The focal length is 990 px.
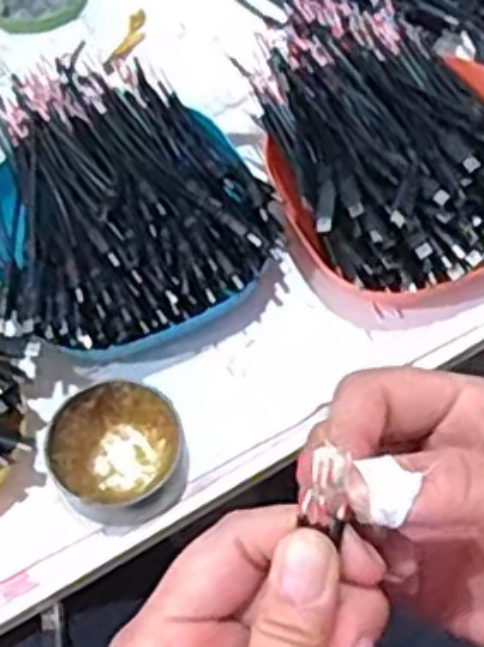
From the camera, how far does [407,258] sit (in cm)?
47.2

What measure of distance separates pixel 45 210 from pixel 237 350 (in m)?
0.117

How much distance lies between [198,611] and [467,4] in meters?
0.440

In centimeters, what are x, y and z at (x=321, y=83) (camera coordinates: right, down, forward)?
(4.1, -12.1, 51.9)

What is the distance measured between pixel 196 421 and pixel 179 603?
225mm

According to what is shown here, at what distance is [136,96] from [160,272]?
11.5 cm

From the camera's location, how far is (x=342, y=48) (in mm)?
528

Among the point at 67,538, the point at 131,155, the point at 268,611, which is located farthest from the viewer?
the point at 131,155

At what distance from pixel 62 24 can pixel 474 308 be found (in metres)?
0.313

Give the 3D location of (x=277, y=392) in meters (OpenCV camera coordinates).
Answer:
(0.018, 0.035, 0.492)

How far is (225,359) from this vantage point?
1.653 feet

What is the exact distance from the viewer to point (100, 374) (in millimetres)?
507

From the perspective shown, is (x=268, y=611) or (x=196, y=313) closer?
(x=268, y=611)

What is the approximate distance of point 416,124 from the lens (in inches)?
19.54

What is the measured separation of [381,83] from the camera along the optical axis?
0.516 metres

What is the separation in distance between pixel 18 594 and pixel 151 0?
36.9 cm

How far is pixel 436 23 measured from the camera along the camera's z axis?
59.0 cm

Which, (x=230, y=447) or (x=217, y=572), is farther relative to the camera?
(x=230, y=447)

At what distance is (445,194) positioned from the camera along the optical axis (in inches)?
18.26

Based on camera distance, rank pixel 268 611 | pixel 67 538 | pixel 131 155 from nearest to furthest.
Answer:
pixel 268 611 → pixel 67 538 → pixel 131 155

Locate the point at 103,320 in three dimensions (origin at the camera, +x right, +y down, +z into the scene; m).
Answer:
(-0.064, -0.001, 0.466)

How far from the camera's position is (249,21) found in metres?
0.605
